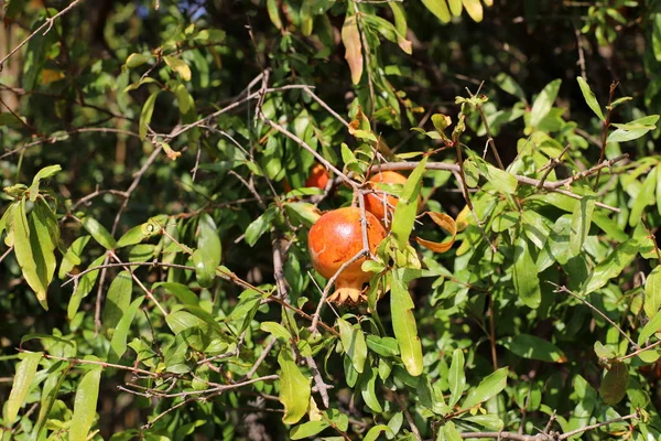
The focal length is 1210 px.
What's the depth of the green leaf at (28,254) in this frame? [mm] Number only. 898
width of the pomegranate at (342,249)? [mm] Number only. 51
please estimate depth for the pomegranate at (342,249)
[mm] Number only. 922
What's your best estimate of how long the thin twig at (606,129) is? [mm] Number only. 81
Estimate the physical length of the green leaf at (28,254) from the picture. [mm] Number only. 83
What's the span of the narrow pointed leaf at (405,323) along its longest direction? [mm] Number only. 76
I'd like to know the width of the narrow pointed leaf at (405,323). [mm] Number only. 16
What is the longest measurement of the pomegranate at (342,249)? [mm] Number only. 73
